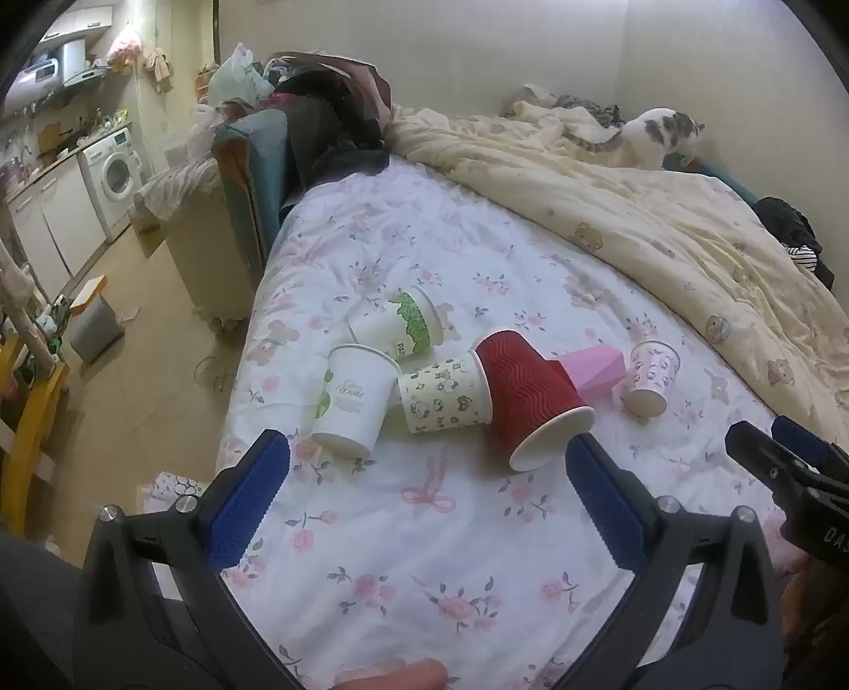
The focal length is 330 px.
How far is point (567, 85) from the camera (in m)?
1.15
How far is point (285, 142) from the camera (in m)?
0.47
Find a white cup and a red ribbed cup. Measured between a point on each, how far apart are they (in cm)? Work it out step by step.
White cup: pixel (361, 377), depth ≈ 26.1 cm
Red ribbed cup: pixel (529, 391), depth ≈ 25.6 cm
Gap across the image ≈ 13.8 cm
Depth gap = 26.1 − 25.6 = 0.5 cm
Total distance = √(gap across the image² + depth gap²) = √(13.8² + 0.5²) = 13.8 cm
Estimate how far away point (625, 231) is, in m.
0.48
